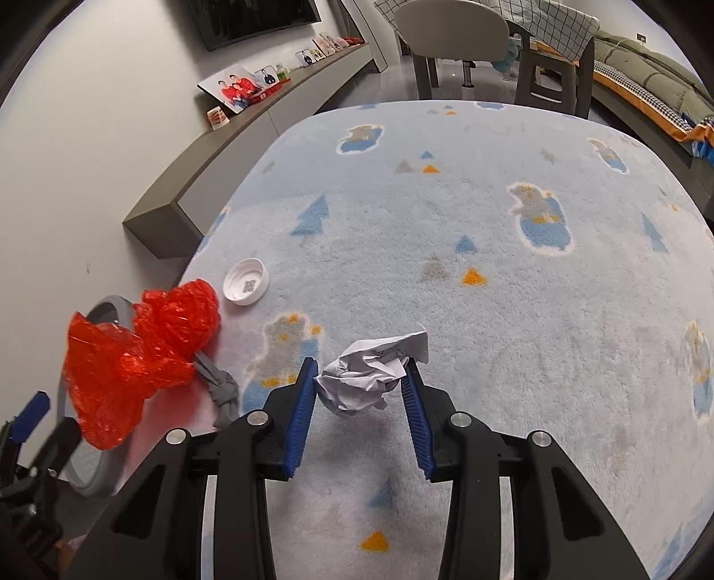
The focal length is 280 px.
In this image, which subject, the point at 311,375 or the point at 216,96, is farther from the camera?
the point at 216,96

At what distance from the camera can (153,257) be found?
73.7cm

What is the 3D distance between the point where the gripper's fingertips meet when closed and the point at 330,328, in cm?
5.6

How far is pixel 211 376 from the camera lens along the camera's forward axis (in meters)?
0.165

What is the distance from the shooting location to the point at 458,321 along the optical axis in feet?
0.524

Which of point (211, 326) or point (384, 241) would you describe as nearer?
point (211, 326)

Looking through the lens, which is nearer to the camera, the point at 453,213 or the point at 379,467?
the point at 379,467

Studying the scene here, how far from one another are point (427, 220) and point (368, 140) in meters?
0.170

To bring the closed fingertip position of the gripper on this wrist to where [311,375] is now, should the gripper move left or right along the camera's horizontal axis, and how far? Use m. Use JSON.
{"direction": "left", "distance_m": 0.020}

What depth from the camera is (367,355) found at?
0.373ft

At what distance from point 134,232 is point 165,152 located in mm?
323

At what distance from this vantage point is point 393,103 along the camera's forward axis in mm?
359

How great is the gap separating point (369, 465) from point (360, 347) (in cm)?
6.9

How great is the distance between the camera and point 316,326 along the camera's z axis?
181mm

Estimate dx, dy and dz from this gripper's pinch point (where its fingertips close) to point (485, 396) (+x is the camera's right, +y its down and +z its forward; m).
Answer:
(0.069, 0.014, 0.004)

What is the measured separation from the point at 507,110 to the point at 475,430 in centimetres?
44.7

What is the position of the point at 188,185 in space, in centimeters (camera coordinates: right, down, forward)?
(-42.8, -30.1, 54.6)

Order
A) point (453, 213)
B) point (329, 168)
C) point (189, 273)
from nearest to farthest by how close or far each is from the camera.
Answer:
point (453, 213) < point (189, 273) < point (329, 168)

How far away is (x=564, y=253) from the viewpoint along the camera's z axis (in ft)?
0.535

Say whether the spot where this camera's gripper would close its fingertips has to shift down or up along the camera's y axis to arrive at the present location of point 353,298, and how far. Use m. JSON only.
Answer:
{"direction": "up", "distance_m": 0.041}

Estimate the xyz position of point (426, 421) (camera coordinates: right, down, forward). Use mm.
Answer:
(21, 36, 77)

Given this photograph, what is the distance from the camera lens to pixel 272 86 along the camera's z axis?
87.6 centimetres

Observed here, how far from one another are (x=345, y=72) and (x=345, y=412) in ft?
6.693

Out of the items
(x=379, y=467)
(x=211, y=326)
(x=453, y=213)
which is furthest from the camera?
(x=453, y=213)

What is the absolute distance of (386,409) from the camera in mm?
143

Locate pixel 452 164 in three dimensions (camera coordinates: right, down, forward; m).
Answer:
(0.095, -0.142, 0.240)

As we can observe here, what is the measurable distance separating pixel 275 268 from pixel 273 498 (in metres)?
0.171
